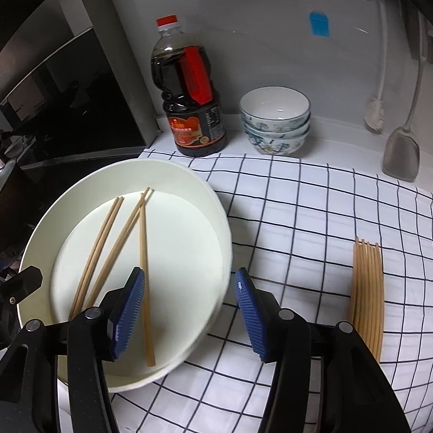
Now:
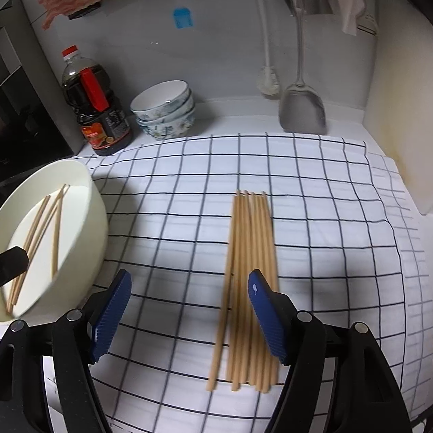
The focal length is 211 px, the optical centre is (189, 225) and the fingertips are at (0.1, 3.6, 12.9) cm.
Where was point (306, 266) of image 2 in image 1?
[400, 322]
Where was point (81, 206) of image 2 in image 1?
[177, 222]
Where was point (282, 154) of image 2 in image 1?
[388, 201]
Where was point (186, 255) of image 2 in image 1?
[313, 304]
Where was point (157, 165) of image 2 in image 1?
[270, 187]
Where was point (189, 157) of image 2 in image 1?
[306, 186]
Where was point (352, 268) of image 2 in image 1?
[425, 325]
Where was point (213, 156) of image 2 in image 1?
[331, 190]
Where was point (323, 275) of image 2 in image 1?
[408, 331]
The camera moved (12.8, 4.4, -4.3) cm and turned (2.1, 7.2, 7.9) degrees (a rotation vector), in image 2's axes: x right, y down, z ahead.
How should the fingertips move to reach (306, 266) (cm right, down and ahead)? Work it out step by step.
Match in image 1: (400, 322)
Lens distortion: too large to triangulate
Depth ≈ 20.8 cm
Right of the camera ≈ 13.3 cm
Down from the camera ≈ 4.6 cm
Offset = (right, down, depth) − fingertips = (13.3, 4.6, 20.8) − (0.1, 3.6, 12.9) = (13.2, 1.0, 7.9) cm
Is that point where the fingertips would close? no
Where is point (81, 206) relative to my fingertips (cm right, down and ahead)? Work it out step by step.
Match in image 1: (177, 222)
Lens distortion: too large to triangulate
Depth ≈ 30.8 cm
Right of the camera ≈ -17.5 cm
Down from the camera ≈ -3.0 cm
Offset = (right, down, depth) − fingertips = (-17.5, -3.0, 30.8) − (0.1, 3.6, 12.9) = (-17.6, -6.6, 17.9) cm
Is that point where the fingertips would close? no
